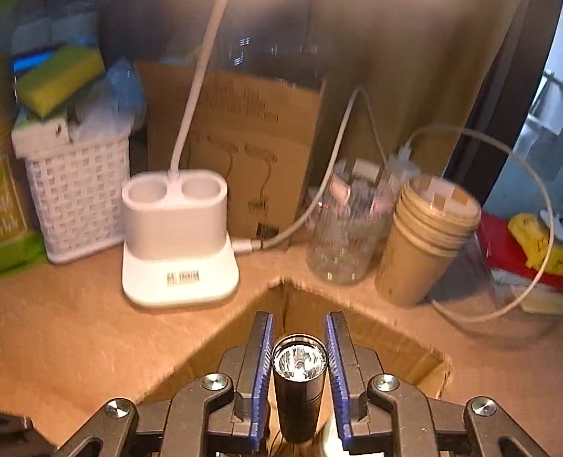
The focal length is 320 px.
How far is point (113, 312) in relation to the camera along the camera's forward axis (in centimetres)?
23.6

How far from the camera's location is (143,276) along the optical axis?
257 mm

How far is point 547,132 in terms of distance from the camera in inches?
59.08

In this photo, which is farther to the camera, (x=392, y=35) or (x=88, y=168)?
(x=392, y=35)

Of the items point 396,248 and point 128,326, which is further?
point 396,248

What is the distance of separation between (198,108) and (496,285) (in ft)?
1.245

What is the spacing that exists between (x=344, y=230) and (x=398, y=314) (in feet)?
0.329

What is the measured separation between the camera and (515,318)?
0.952 ft

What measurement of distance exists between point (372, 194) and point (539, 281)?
0.275 meters

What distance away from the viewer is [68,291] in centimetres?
23.9

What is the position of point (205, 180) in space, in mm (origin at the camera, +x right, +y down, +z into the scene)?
(-67, -42, 276)

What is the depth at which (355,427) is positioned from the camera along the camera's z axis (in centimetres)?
6.7

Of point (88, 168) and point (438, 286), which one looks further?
point (438, 286)

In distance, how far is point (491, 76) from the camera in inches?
15.22

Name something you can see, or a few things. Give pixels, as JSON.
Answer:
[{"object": "black torch", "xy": [299, 382]}]

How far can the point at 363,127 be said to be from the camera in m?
0.367

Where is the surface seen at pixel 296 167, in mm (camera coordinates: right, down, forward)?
(12, -51, 271)

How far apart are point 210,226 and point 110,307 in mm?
111
